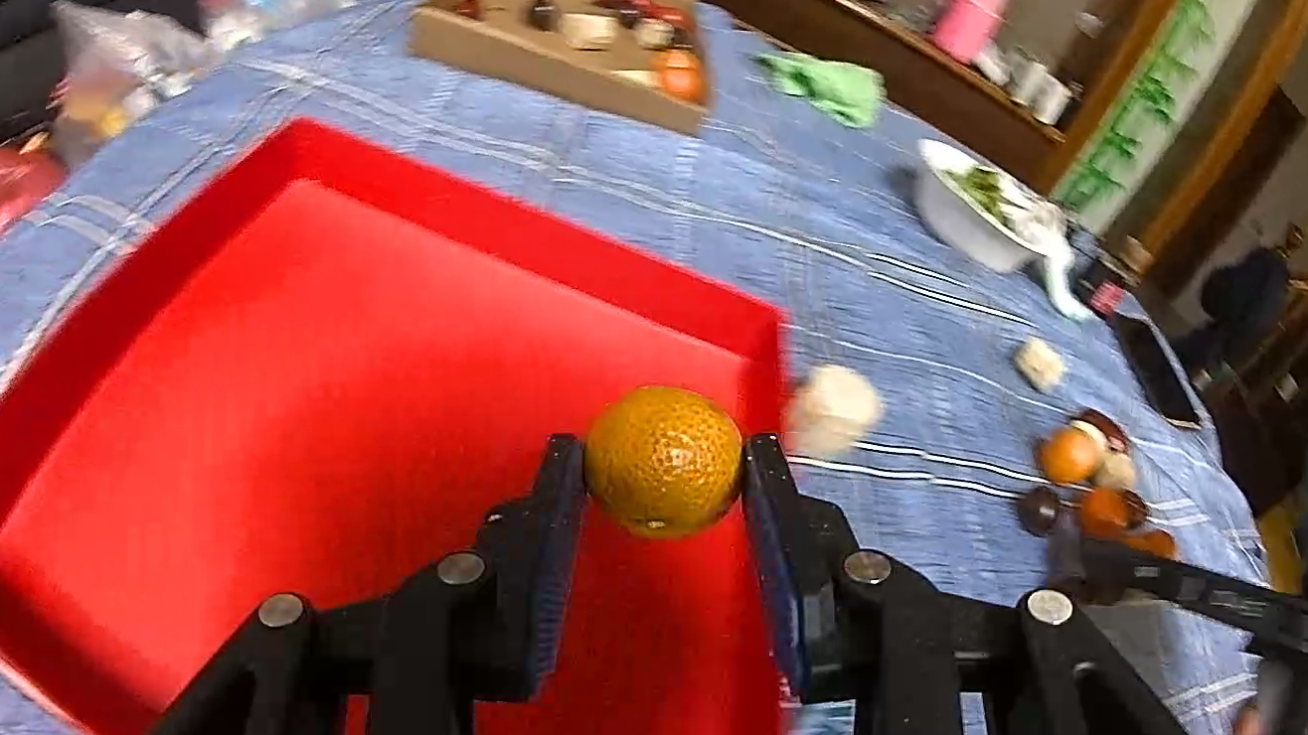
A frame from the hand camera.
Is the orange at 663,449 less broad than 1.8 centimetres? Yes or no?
No.
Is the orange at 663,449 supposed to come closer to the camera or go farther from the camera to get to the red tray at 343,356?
Farther.
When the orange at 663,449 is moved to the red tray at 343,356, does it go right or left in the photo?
Left.
